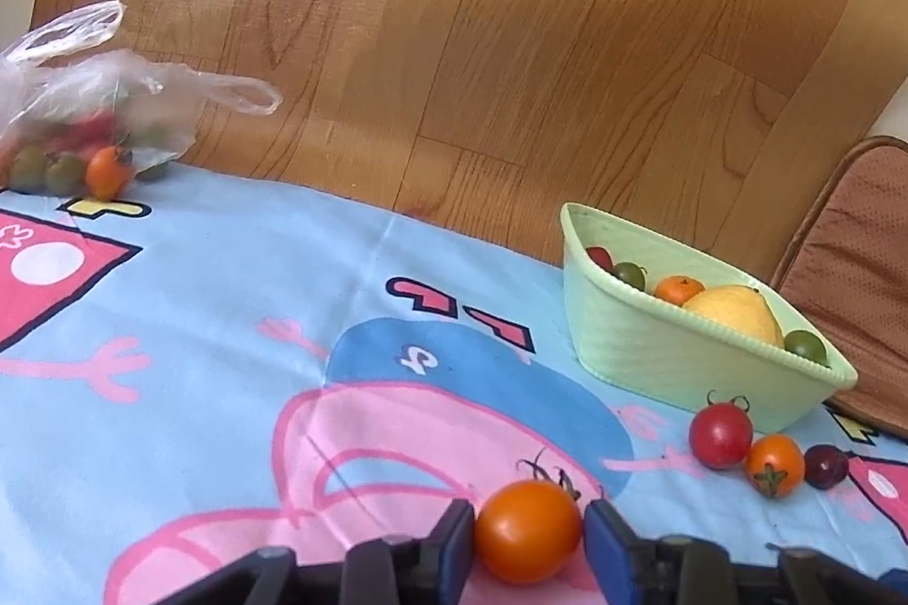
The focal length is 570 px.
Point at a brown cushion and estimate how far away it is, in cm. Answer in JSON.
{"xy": [904, 284], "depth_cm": 48.3}
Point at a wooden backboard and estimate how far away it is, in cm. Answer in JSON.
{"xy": [488, 11], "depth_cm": 34.3}
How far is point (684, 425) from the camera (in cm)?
27.5
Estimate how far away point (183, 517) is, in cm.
12.8
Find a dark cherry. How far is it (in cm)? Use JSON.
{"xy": [824, 467], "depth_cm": 26.4}
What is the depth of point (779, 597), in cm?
8.8
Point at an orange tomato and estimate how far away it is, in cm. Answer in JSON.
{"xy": [528, 532], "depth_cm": 14.0}
